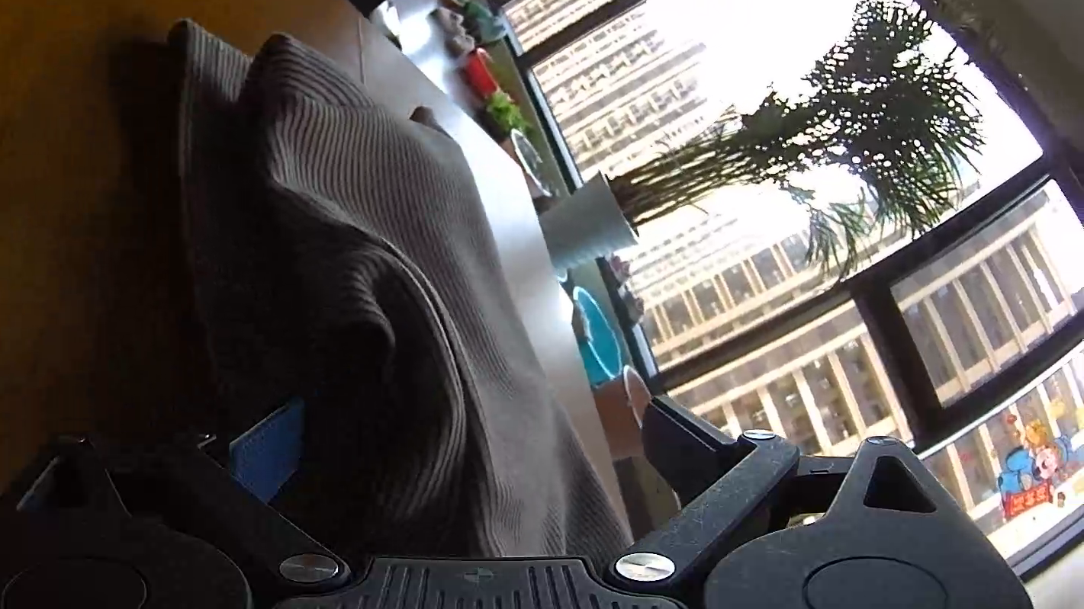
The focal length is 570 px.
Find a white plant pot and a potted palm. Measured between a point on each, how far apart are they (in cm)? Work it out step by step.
White plant pot: pixel (586, 227), depth ≈ 207.5 cm
Potted palm: pixel (891, 113), depth ≈ 170.2 cm
Offset across the image ≈ 125.9 cm
Depth offset = 207.5 - 170.2 = 37.3 cm
Distance = √(offset across the image² + depth offset²) = √(125.9² + 37.3²) = 131.3 cm
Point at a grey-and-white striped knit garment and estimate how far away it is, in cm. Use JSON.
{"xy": [349, 275], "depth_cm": 15.5}
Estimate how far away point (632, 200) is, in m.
2.112
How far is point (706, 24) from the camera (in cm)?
258.9
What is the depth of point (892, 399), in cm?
161.7
